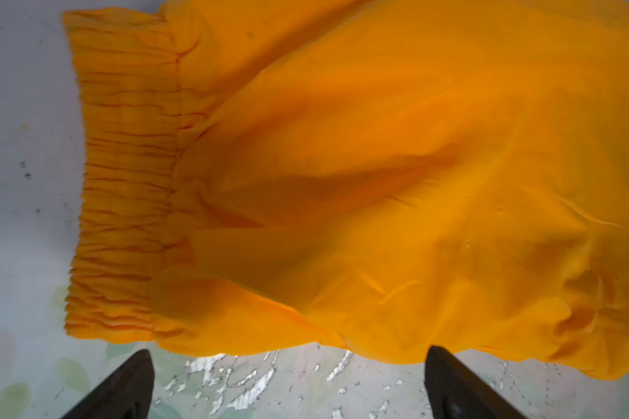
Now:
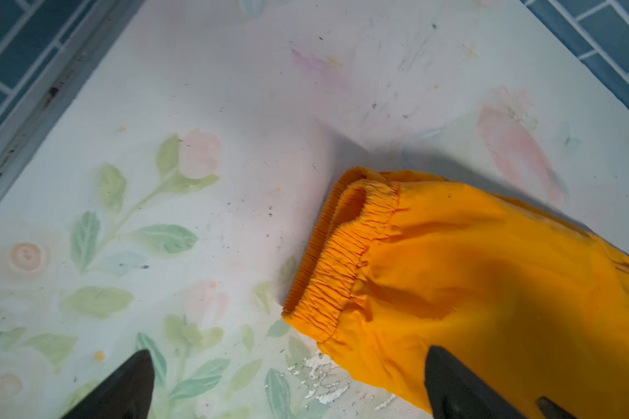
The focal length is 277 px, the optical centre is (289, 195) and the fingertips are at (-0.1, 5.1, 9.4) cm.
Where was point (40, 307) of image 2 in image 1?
out of view
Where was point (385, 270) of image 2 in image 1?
[223, 172]
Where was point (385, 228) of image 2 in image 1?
[181, 102]
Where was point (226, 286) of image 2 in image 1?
[0, 318]
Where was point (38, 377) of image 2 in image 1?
out of view
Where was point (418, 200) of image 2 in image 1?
[212, 16]
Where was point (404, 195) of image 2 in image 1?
[176, 16]
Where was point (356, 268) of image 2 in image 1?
[170, 194]
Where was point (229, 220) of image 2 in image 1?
out of view
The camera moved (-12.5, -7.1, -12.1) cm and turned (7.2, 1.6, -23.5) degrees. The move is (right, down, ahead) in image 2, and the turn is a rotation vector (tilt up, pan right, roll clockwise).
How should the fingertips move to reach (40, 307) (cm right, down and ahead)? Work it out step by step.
Same point in image 1: out of view, so can't triangulate
Estimated depth ≈ 22.9 cm
Right of the camera ≈ -20.6 cm
Down from the camera ≈ 8.5 cm
Offset = (right, down, depth) - fingertips = (-20.6, 8.5, 22.9) - (-0.1, 5.1, 9.4) = (-20.5, 3.4, 13.5) cm
Is that point where the fingertips would close? no
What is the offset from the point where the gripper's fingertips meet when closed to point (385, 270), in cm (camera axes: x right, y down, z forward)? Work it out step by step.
Same point in image 1: (223, 172)
Lens distortion: small
Corrected for the turn = (223, 172) rotated by (-7.2, -1.6, 23.5) degrees = (223, 180)
Shift in x = 223 - 385 = -162 px
Pixels from centre = 223 - 289 = -66 px
Depth = (focal length · move right - pixels from centre · move ahead) / shift = (277 · (-12.5) - (-66) · (-12.1)) / (-162) = (-3462.5 - 798.6) / (-162) = -4261.1 / (-162) = 26.3 cm
Right of the camera ≈ 9.1 cm
Down from the camera ≈ 6.6 cm
Offset = (right, down, depth) - fingertips = (9.1, 6.6, 26.3) - (-0.1, 5.1, 9.4) = (9.2, 1.5, 16.9) cm
Is that point where the fingertips would close? no
